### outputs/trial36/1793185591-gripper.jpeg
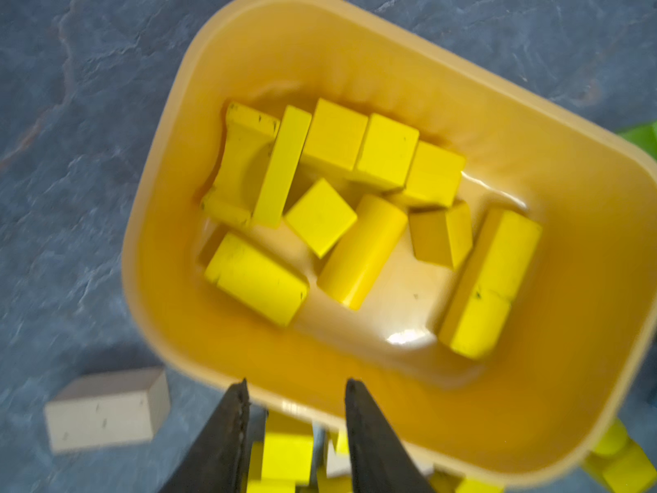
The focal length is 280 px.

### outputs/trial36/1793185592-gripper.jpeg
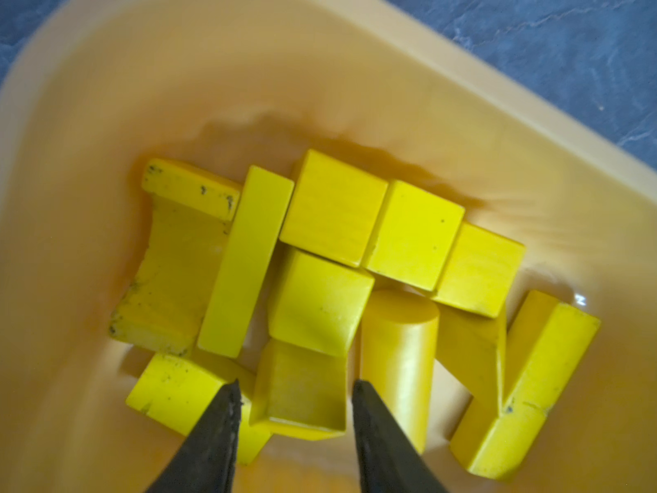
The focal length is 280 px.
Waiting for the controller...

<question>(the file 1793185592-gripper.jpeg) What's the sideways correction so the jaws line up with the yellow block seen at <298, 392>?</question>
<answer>right: 0.3 cm</answer>
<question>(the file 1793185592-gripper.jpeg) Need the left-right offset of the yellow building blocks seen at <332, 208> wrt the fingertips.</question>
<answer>right: 1.4 cm</answer>
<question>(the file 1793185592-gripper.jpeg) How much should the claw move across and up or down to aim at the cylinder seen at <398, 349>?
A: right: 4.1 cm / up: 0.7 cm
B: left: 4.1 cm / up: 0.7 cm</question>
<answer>A: right: 4.1 cm / up: 0.7 cm</answer>
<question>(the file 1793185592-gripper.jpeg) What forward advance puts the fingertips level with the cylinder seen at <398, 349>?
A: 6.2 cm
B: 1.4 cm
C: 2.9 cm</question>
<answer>B: 1.4 cm</answer>
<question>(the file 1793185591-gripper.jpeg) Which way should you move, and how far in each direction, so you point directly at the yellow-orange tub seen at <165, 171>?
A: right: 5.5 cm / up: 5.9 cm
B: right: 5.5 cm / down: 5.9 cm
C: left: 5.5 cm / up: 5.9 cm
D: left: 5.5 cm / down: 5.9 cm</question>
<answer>C: left: 5.5 cm / up: 5.9 cm</answer>
